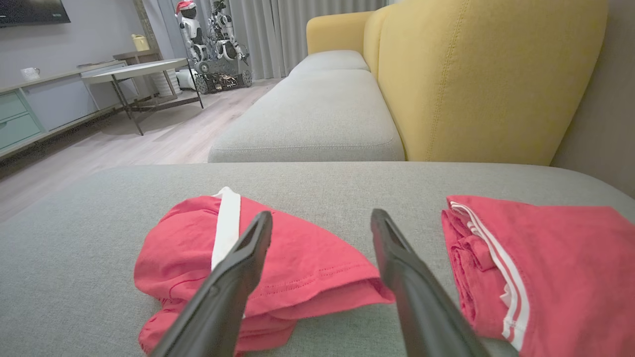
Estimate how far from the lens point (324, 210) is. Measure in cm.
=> 33.4 cm
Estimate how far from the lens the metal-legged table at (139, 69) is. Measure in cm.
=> 180.2 cm
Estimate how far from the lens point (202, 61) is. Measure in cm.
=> 299.9 cm
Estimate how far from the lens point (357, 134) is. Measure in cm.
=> 65.6 cm
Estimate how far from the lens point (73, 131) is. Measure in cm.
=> 225.5 cm
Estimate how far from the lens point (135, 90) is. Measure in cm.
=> 254.8 cm
